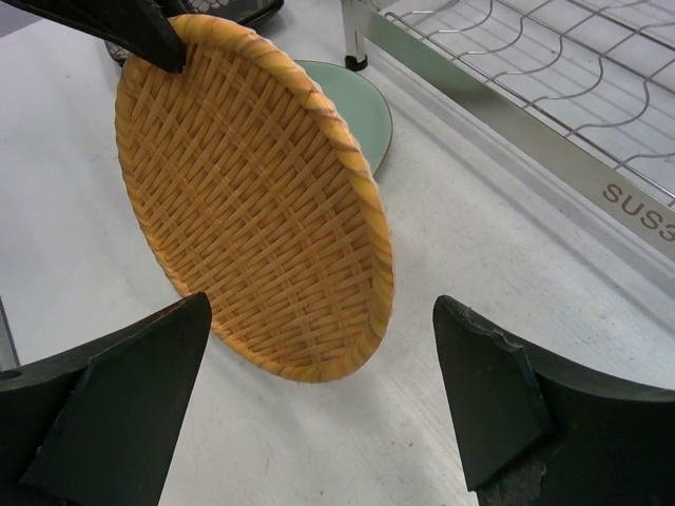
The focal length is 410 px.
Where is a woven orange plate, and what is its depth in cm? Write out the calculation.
Position in the image: (251, 189)
Opposite edges: (182, 73), (355, 369)
Size in pixels = sqrt((355 - 182)^2 + (369 - 73)^2) = 343 px
True size: about 14.6 cm
Depth = focal length * true size / size in pixels = 410 * 14.6 / 343 = 17.5 cm
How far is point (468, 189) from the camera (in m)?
0.330
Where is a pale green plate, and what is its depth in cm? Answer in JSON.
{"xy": [360, 102], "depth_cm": 36.8}
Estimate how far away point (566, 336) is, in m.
0.264
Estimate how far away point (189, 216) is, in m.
0.223
